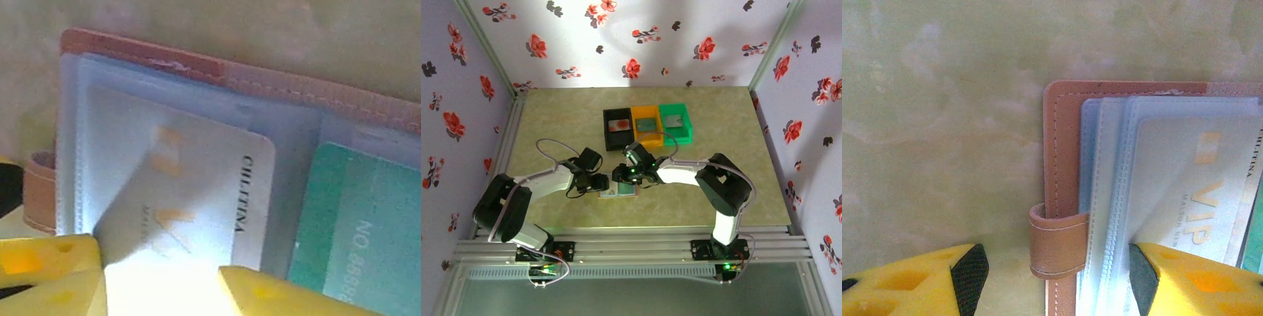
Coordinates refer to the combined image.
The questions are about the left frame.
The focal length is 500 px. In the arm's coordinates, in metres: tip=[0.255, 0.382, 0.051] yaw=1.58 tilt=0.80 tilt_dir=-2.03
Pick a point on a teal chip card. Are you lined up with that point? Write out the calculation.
Teal chip card: pixel (417, 262)
Where the gripper would land, going straight down: (230, 253)
Error right in the image ≈ 0.037 m
Error up in the image ≈ 0.008 m
Image right, in the arm's axes = (cos(yaw), sin(yaw)) = (cos(1.58), sin(1.58)) = (-0.009, 1.000)
Image up, in the arm's axes = (-sin(yaw), cos(yaw)) = (-1.000, -0.009)
Move = error right · image right + error up · image up = 0.037 · (-0.009, 1.000) + 0.008 · (-1.000, -0.009) = (-0.008, 0.037) m
Goal = tip + move = (0.255, 0.382) + (-0.008, 0.037) = (0.247, 0.419) m
Length of the move = √((-0.008)² + 0.037²) = 0.038 m
Lined up (within 0.02 m)? 0.038 ≥ 0.02, so no
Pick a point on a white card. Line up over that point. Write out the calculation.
White card: pixel (188, 173)
Where the gripper would land, going straight down: (230, 253)
Error right in the image ≈ -0.011 m
Error up in the image ≈ 0.017 m
Image right, in the arm's axes = (cos(yaw), sin(yaw)) = (cos(1.58), sin(1.58)) = (-0.009, 1.000)
Image up, in the arm's axes = (-sin(yaw), cos(yaw)) = (-1.000, -0.009)
Move = error right · image right + error up · image up = -0.011 · (-0.009, 1.000) + 0.017 · (-1.000, -0.009) = (-0.017, -0.011) m
Goal = tip + move = (0.255, 0.382) + (-0.017, -0.011) = (0.238, 0.371) m
Length of the move = √((-0.017)² + (-0.011)²) = 0.02025 m
Already lined up (within 0.02 m)? 0.02025 ≥ 0.02, so no
